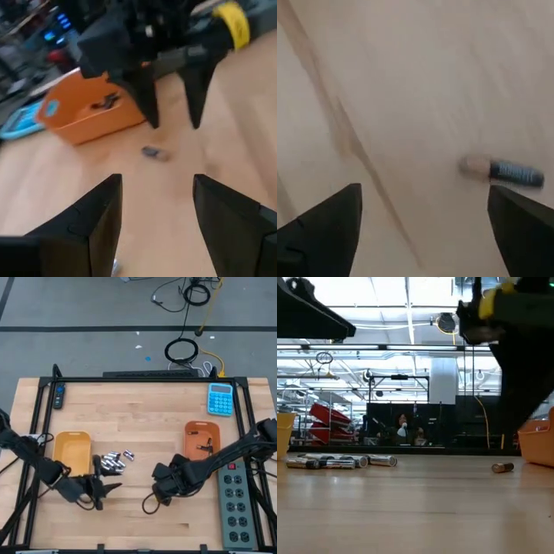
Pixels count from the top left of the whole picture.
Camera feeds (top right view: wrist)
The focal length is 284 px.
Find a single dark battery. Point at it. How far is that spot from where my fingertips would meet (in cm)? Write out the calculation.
Where the fingertips would meet: at (427, 193), depth ≈ 10.9 cm
Single dark battery: at (504, 171), depth ≈ 15.2 cm
Forward = object depth - fingertip depth = 15.2 - 10.9 = 4.3 cm
Right of the fingertips ≈ 4.5 cm
Down from the fingertips ≈ -0.5 cm
Distance = sqrt(forward^2 + right^2 + down^2) = sqrt(4.3^2 + 4.5^2 + (-0.5)^2) = 6.2 cm
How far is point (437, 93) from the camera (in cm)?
15.5
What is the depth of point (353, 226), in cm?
8.9
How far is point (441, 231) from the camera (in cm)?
15.3
